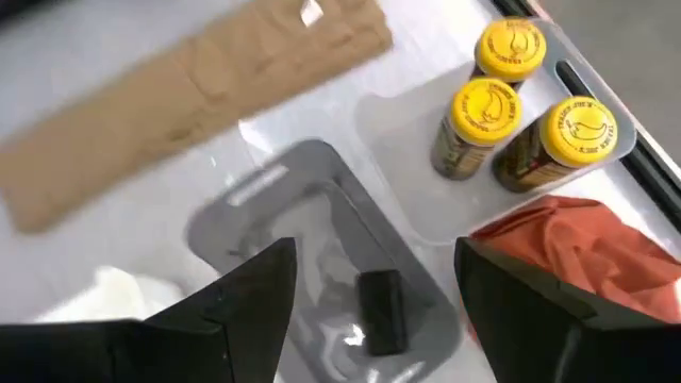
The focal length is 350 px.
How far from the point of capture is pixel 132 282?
0.262 metres

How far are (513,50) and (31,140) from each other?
0.500 m

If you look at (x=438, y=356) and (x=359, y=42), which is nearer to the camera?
(x=438, y=356)

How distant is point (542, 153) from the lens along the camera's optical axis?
253mm

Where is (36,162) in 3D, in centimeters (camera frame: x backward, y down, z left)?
(-37.8, -3.4, 34.4)

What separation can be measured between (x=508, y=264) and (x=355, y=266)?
260mm

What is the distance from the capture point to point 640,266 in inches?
11.36

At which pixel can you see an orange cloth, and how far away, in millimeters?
[576, 245], 286 millimeters

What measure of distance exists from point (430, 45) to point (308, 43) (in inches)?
5.50

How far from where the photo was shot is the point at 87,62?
0.417 meters

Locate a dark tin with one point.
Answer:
(380, 309)

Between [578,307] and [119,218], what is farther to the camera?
[119,218]

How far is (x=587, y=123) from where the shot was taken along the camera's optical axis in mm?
237

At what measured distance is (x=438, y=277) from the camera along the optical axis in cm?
32.8

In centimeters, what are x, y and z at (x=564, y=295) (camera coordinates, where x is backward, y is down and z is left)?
(-6.7, 2.0, -4.2)

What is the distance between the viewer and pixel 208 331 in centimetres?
5.4

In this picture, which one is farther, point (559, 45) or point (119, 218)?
point (119, 218)

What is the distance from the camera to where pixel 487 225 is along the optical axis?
12.01 inches
